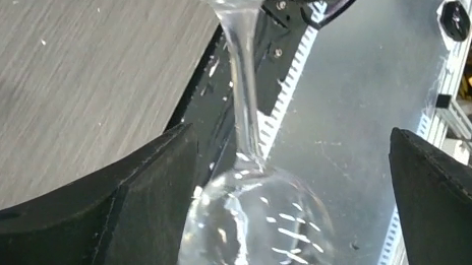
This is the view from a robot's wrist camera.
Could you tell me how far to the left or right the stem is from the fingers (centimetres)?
left: 1.9 cm
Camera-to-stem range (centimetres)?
about 15.7 cm
